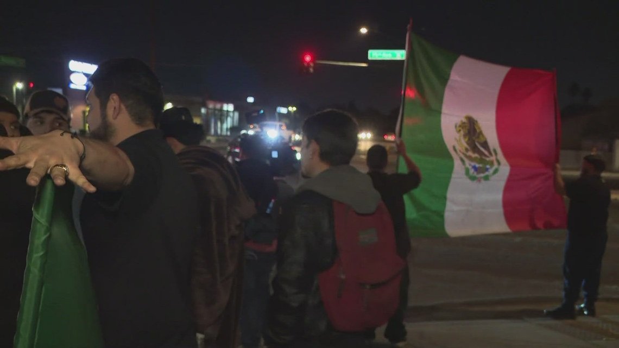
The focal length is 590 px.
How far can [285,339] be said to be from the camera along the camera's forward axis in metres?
2.29

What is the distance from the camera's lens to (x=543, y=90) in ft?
23.4

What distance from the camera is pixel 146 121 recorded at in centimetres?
197

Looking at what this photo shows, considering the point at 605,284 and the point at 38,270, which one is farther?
the point at 605,284

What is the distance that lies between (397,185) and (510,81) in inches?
116

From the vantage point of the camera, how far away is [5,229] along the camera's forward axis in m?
1.83

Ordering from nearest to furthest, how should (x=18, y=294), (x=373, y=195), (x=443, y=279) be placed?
(x=18, y=294), (x=373, y=195), (x=443, y=279)

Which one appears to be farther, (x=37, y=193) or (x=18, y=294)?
(x=18, y=294)

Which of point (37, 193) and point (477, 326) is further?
point (477, 326)

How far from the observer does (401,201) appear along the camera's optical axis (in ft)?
16.1

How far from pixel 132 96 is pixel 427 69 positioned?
5218 millimetres

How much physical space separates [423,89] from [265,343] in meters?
4.78

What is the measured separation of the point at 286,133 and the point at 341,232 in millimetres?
36902

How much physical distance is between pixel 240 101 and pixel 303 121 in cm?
6389

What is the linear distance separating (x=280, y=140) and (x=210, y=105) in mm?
44720

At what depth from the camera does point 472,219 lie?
7102 mm

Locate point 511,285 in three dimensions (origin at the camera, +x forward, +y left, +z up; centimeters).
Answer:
(813, -280, -155)

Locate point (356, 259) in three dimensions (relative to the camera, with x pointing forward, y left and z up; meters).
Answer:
(2.27, -0.18, -0.33)

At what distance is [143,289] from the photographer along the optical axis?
180cm

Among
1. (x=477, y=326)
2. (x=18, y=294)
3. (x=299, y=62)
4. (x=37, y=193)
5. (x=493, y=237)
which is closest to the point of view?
(x=37, y=193)

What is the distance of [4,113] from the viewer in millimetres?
3564

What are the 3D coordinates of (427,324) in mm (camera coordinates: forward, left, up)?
(6125, -1233, -1576)

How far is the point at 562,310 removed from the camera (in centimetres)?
641
